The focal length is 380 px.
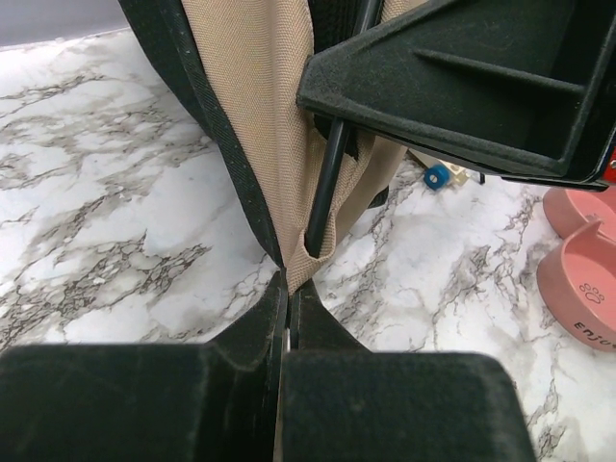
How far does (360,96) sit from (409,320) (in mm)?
277

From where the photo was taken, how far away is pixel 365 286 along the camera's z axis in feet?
1.171

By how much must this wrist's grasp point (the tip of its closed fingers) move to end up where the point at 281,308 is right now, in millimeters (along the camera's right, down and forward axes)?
(-2, 2, -43)

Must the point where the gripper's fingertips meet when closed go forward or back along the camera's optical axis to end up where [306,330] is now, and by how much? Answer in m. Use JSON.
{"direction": "back", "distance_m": 0.060}

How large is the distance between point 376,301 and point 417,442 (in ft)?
1.082

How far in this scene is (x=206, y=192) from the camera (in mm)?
370

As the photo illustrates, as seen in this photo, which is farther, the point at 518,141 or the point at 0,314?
the point at 0,314

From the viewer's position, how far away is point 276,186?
0.466 feet

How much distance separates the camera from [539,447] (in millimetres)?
314

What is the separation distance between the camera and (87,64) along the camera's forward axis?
0.425 meters

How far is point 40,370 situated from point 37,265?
12.62 inches

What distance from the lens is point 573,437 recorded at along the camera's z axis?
12.84 inches

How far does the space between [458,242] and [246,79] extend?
340 millimetres

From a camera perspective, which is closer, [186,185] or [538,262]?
[186,185]

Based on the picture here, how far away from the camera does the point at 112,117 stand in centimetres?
39.2

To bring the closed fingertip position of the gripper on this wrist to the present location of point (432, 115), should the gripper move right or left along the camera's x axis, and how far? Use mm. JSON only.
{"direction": "right", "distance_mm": 43}

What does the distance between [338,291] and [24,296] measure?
9.76 inches

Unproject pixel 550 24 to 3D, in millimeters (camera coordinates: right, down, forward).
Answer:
(72, -63, 111)

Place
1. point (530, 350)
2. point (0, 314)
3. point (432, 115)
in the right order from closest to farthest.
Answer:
1. point (432, 115)
2. point (0, 314)
3. point (530, 350)

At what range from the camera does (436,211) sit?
438 millimetres

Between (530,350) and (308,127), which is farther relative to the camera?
(530,350)

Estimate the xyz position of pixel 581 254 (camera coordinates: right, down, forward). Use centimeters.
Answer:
(32.1, 2.2, 44.1)

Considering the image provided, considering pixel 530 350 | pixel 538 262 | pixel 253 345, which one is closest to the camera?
pixel 253 345

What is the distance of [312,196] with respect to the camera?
135 millimetres

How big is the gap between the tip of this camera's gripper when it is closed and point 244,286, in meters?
0.185

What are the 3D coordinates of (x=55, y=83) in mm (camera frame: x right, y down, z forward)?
(-273, -163, 399)

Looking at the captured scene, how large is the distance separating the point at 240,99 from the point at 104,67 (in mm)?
376
